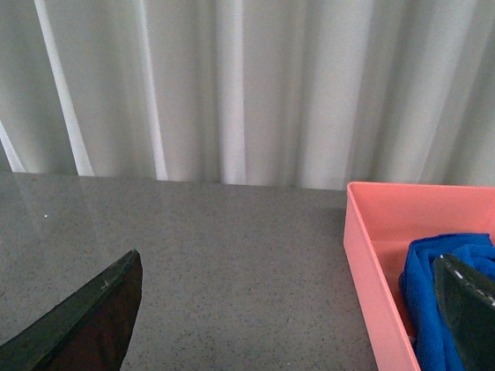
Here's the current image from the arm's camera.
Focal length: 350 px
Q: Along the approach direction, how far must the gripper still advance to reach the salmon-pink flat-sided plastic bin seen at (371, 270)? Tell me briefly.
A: It's 209 millimeters.
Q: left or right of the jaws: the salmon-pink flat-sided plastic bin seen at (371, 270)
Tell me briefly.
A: Right.
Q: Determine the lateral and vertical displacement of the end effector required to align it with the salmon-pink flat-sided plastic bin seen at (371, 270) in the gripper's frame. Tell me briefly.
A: Shift 122 millimeters right and 207 millimeters down.
